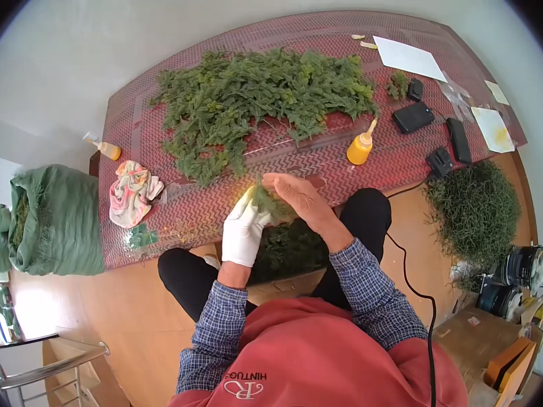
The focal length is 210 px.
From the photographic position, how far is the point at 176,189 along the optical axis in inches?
23.05

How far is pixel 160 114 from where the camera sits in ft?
2.199

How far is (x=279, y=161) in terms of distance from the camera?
552 millimetres

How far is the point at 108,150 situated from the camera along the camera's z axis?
0.621 meters

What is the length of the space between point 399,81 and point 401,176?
343 mm

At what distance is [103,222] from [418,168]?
1.133 meters

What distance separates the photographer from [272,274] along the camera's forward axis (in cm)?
72.2

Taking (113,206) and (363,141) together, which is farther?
(113,206)

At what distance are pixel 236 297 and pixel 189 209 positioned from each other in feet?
1.043

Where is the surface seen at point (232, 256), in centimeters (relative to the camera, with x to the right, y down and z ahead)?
(-6.8, 9.2, 35.1)

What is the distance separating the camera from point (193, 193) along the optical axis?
57.4 cm

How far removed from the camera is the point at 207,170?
0.535 metres

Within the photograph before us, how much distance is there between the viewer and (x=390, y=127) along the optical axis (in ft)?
1.732

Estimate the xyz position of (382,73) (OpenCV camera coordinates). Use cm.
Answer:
(39.9, -47.4, 56.1)

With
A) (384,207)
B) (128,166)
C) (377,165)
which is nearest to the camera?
(384,207)

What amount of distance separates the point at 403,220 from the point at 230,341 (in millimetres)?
982

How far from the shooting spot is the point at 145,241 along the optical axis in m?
0.579

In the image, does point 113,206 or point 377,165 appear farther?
point 113,206

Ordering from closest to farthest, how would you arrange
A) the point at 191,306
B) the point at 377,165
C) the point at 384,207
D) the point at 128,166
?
the point at 384,207 → the point at 191,306 → the point at 377,165 → the point at 128,166

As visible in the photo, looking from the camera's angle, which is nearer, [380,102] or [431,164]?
[431,164]

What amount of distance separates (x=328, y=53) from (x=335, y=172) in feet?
1.597

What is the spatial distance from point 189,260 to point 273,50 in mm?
646

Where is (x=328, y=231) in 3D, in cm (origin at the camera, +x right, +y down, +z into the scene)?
(9.5, 4.6, 33.5)
